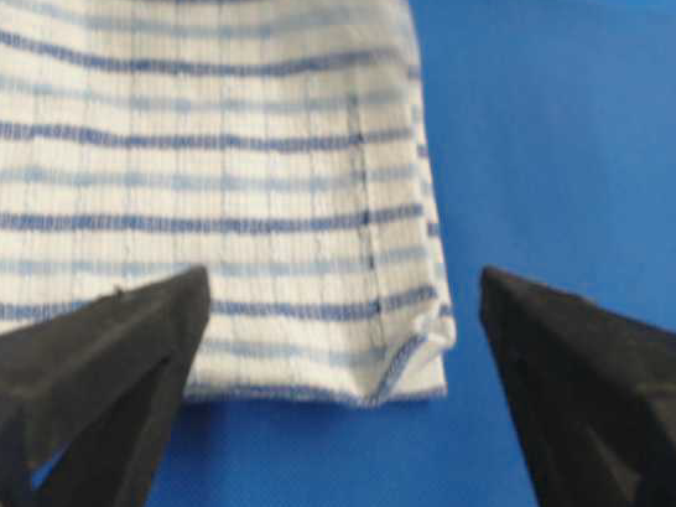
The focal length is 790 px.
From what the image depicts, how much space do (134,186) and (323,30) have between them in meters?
0.081

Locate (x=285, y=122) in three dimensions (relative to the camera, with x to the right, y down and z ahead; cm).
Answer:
(-1.6, -4.1, 24.6)

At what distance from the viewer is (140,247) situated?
8.76 inches

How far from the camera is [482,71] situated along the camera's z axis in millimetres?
280

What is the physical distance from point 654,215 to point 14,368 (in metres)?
0.230

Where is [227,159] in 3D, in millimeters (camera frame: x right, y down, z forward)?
(-33, -28, 238)

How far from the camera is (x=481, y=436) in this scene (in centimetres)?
22.9

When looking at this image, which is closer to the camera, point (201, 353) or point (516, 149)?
point (201, 353)

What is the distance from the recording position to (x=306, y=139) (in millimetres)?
245

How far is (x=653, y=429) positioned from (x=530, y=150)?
0.627ft

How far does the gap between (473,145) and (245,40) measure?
0.273ft

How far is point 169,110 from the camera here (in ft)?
0.786

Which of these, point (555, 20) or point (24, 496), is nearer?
point (24, 496)

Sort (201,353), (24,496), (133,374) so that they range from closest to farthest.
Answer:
(24,496) → (133,374) → (201,353)

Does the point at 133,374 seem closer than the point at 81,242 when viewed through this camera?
Yes

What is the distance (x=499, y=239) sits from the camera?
25.5cm

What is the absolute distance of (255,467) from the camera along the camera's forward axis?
0.702ft

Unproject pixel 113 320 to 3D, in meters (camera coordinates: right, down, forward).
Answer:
(-0.035, 0.010, 0.121)

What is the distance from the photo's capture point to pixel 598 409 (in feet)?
0.346

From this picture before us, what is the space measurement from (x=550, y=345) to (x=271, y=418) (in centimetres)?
11.4

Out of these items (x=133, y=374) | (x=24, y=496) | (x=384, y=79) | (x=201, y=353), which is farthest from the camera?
(x=384, y=79)

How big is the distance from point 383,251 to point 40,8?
126 mm

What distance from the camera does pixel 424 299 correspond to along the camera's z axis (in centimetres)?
22.2
